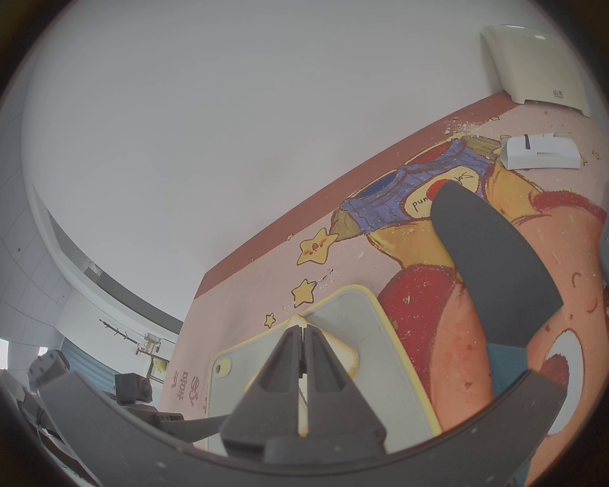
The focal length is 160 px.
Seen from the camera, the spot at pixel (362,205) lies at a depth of 21cm.
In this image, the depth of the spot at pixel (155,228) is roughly 41cm.
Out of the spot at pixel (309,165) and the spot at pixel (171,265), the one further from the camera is the spot at pixel (171,265).
